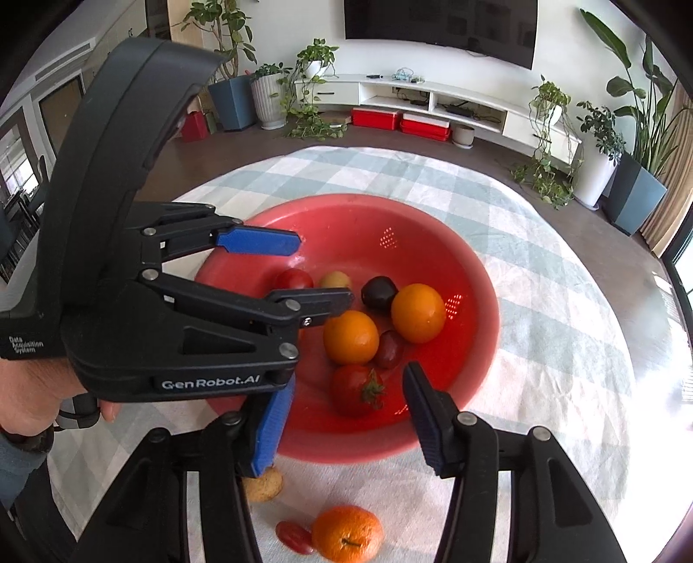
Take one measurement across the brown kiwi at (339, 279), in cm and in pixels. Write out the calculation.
True size ≈ 2.2 cm
Edges: (321, 278), (351, 280)
Size in pixels = √((351 - 321)² + (280 - 278)²) = 30 px
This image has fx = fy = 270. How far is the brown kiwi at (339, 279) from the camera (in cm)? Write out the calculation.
Depth = focal length · true size / size in pixels = 270 · 2.2 / 30 = 19.8 cm
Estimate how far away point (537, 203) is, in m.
1.15
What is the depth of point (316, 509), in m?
0.12
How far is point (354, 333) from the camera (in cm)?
16.1
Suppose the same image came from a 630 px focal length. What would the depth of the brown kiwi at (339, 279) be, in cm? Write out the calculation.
Depth = focal length · true size / size in pixels = 630 · 2.2 / 30 = 46.2 cm
